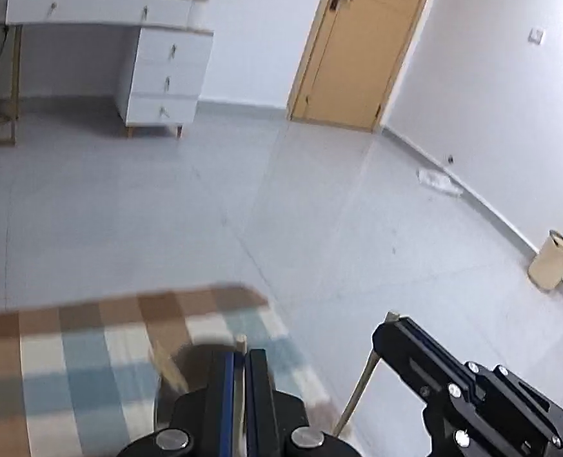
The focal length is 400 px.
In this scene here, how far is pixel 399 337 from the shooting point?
175 mm

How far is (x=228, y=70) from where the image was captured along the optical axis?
227.7cm

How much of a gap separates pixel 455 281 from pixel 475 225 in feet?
2.726

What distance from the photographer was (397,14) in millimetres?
2572

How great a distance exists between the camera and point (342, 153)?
8.183 feet

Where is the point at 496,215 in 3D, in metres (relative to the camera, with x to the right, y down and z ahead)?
(1.467, -0.115, 2.433)

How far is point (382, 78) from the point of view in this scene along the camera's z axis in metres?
2.904

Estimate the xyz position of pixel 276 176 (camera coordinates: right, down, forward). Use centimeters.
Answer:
(-2.3, -25.2, 191.2)

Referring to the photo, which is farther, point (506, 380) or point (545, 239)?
point (545, 239)

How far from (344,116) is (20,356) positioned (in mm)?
2866

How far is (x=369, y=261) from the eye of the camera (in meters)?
1.558

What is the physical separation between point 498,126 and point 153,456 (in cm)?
283.6

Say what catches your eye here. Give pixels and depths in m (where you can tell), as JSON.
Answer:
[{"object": "checked tablecloth", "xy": [11, 405], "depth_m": 0.368}, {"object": "small bin", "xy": [553, 260], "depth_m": 1.861}, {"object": "holder", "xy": [189, 367]}, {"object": "wooden chopstick", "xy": [240, 342]}]

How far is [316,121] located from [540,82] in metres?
1.646

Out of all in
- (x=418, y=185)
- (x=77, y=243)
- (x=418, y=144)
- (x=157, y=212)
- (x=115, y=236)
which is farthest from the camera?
(x=418, y=144)

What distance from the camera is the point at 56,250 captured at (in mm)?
1065

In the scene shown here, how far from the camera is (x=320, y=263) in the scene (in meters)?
1.435

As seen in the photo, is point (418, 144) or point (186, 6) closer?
point (186, 6)
